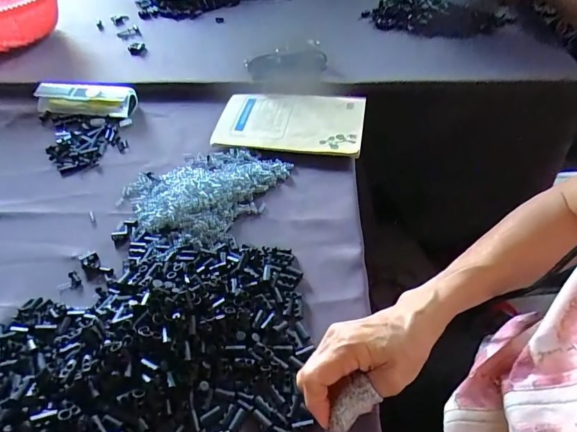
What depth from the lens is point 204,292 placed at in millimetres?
386

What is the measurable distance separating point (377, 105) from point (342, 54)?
27.0 cm

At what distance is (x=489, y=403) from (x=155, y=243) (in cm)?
36.4

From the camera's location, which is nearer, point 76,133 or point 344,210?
point 344,210

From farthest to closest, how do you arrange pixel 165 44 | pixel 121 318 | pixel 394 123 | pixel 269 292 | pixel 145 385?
pixel 165 44 → pixel 394 123 → pixel 269 292 → pixel 121 318 → pixel 145 385

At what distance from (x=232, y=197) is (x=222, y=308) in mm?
158

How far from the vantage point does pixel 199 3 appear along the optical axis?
82.0 centimetres

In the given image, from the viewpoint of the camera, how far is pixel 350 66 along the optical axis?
878 millimetres

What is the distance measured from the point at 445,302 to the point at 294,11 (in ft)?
2.133

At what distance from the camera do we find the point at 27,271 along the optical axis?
1.474 ft

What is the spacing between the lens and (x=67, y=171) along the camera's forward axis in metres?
0.559

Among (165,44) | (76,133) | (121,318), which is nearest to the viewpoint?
(121,318)

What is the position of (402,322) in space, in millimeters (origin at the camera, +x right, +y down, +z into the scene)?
(90, 84, 317)

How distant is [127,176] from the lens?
54.9 centimetres

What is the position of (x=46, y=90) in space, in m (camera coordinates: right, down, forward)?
(-0.380, -0.197, 0.631)

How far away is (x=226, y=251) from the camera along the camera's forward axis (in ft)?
1.460

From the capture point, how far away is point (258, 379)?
1.131 feet

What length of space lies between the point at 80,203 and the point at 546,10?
33.74 inches

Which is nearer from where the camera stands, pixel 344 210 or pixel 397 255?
pixel 344 210

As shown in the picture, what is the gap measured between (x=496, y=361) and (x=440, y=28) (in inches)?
25.31

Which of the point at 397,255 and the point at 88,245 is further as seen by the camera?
the point at 397,255

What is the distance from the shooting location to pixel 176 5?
35.27 inches

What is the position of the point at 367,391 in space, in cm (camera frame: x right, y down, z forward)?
(5.9, 13.1, 29.9)
